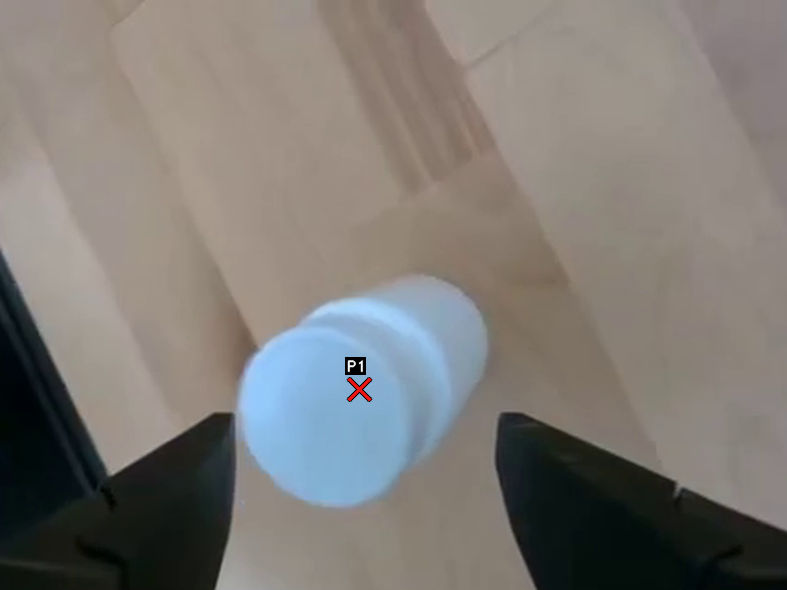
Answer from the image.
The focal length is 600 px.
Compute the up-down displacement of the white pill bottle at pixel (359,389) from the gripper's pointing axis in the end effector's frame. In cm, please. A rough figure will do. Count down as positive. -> -1
